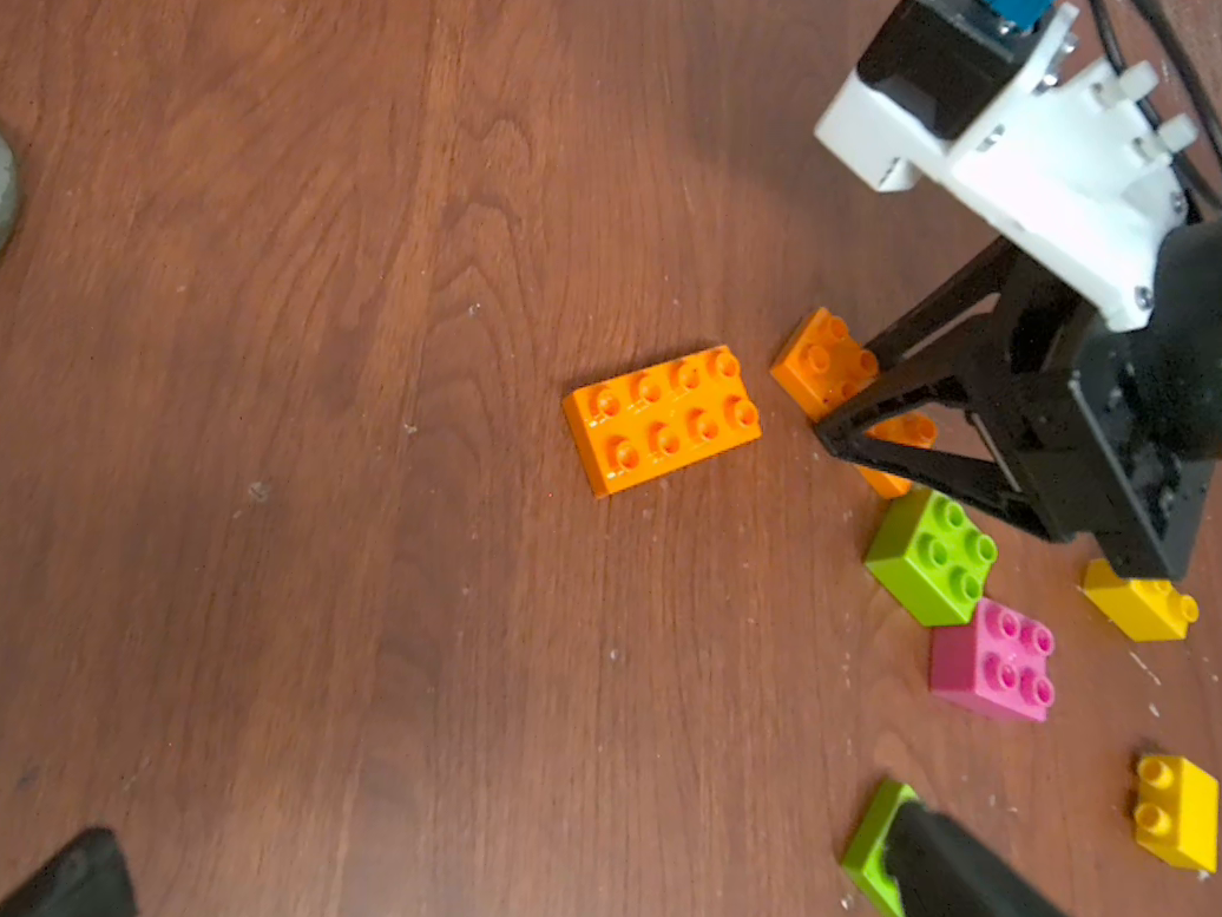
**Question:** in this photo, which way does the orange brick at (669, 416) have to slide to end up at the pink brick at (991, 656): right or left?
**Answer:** Right

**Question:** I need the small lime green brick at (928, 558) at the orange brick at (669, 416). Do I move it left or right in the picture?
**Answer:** Left

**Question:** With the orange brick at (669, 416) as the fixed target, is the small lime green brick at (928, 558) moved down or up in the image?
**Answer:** Up

